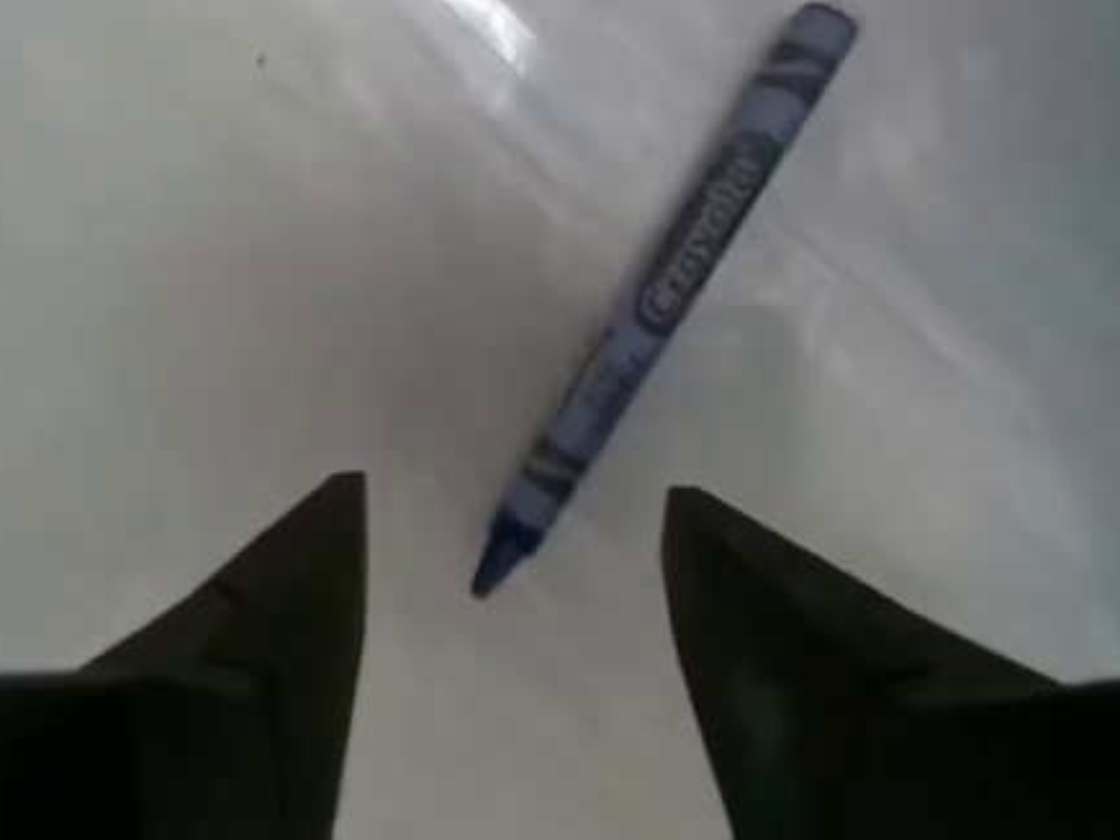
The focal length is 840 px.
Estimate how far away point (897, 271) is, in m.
0.110
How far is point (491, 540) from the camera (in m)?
0.117
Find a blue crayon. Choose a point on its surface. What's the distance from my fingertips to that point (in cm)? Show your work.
Where the fingertips would meet: pixel (522, 522), depth ≈ 10.9 cm
Blue crayon: pixel (820, 34), depth ≈ 10.4 cm
Forward = object depth − fingertip depth = 10.4 − 10.9 = -0.5 cm
Right of the fingertips ≈ 3.7 cm
Down from the fingertips ≈ -6.2 cm
Distance = √(forward² + right² + down²) = √((-0.5)² + 3.7² + (-6.2)²) = 7.2 cm
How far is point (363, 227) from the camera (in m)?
0.110
